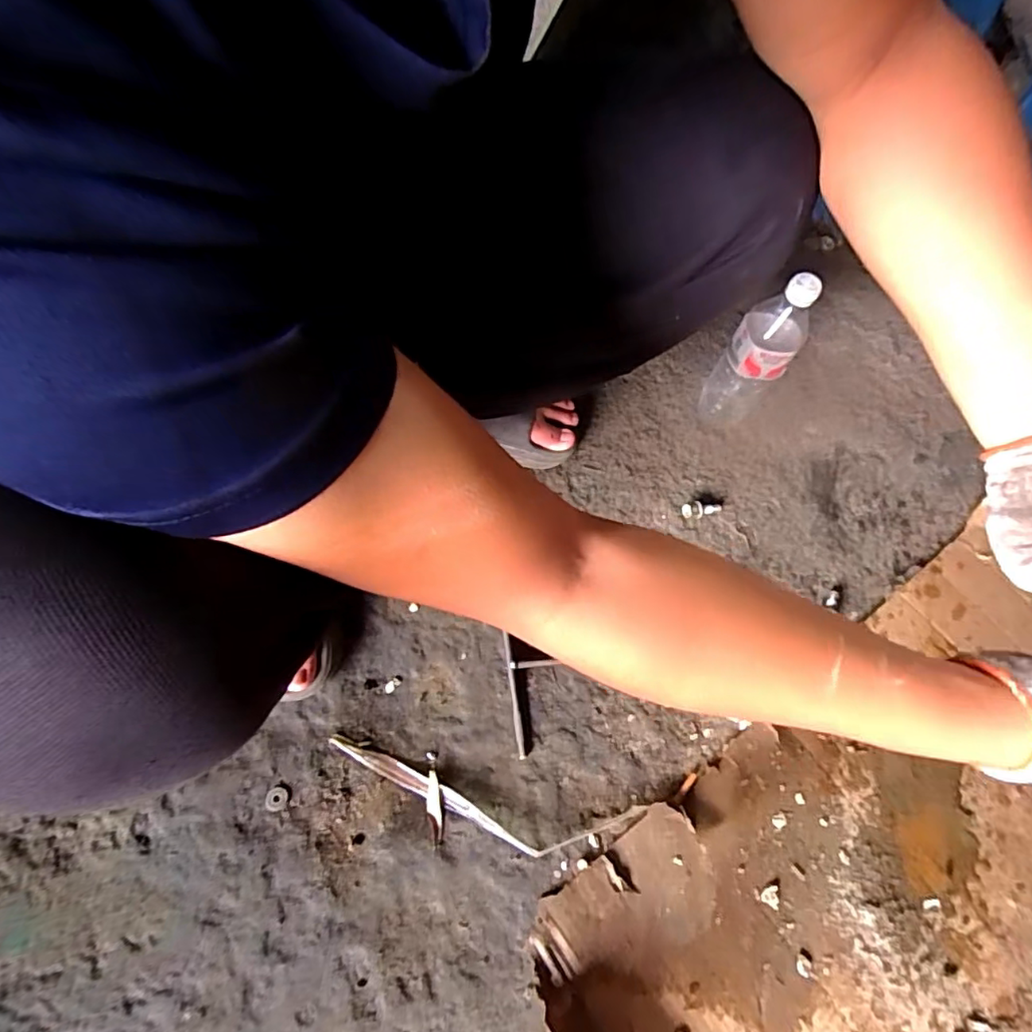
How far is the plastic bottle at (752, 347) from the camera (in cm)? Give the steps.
Opposite edges: (813, 273), (711, 421)
Real size ~ 21.7 cm
Size in the image = sqrt((813 - 711)**2 + (421 - 273)**2) = 180 px
Focal length ~ 580 px
Distance = focal length * real size / size in the image = 580 * 21.7 / 180 = 69.9 cm
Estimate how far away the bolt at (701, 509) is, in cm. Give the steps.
Opposite edges: (680, 510), (722, 508)
Real size ~ 5.1 cm
Size in the image = sqrt((722 - 680)**2 + (510 - 508)**2) = 42 px
Distance = focal length * real size / size in the image = 580 * 5.1 / 42 = 70.4 cm
